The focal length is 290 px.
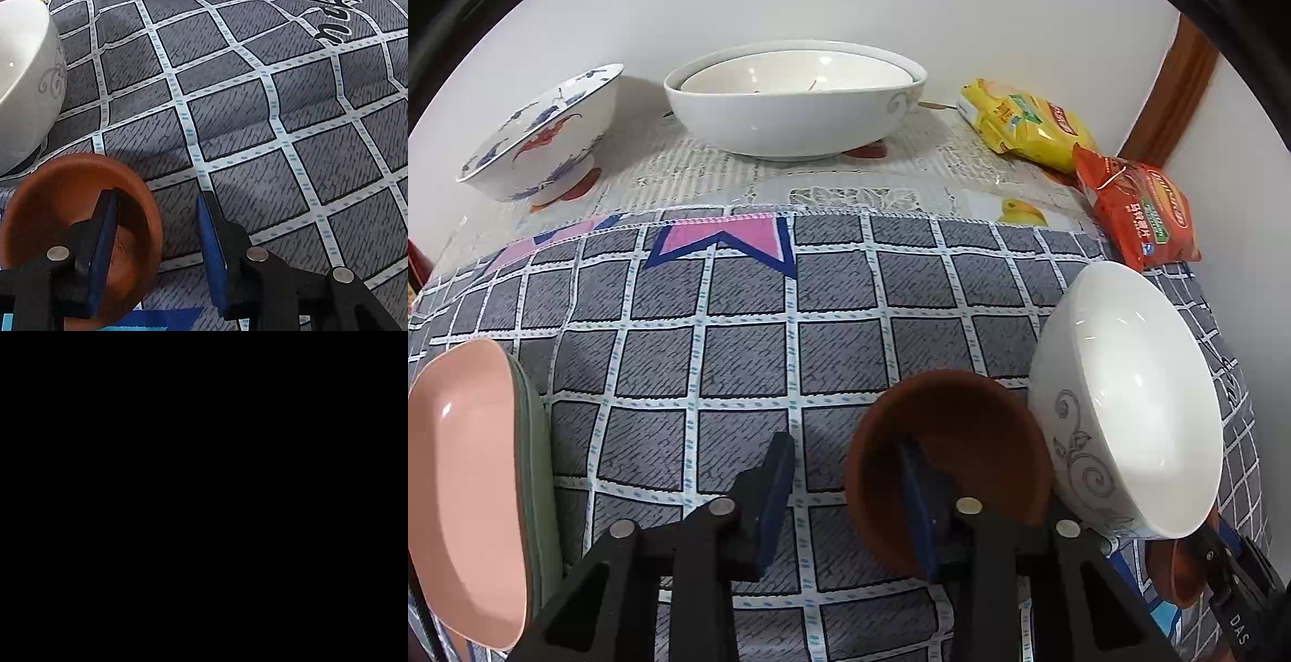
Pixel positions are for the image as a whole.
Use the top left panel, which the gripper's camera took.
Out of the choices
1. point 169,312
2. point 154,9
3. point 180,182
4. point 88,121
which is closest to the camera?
point 169,312

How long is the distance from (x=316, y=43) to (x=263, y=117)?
5.3cm

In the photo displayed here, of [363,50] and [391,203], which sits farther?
[363,50]

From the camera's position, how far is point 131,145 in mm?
133

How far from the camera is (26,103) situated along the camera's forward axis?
10.6cm

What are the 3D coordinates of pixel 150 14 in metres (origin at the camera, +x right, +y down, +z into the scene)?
(-0.035, -0.104, 0.180)

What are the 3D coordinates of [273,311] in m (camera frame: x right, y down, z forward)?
(0.017, 0.034, 0.061)

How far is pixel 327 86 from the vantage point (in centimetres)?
14.2

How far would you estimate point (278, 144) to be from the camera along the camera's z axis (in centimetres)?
13.8

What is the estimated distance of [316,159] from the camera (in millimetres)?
133

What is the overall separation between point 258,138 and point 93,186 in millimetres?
80

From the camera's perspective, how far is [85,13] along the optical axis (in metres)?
0.201

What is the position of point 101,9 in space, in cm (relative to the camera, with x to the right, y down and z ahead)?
(-7.6, -12.0, 19.0)

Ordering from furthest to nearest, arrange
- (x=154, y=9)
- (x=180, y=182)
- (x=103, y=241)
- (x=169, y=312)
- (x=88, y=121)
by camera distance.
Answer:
(x=154, y=9)
(x=88, y=121)
(x=180, y=182)
(x=169, y=312)
(x=103, y=241)

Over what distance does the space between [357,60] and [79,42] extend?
0.189m

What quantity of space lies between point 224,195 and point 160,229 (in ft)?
0.133

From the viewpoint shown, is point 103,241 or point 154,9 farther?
point 154,9

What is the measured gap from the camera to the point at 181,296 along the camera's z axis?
0.371 feet

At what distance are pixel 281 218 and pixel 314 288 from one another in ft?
0.173

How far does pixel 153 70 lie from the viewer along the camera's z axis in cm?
16.8

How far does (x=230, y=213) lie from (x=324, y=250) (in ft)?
0.147

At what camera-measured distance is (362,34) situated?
14.1 cm
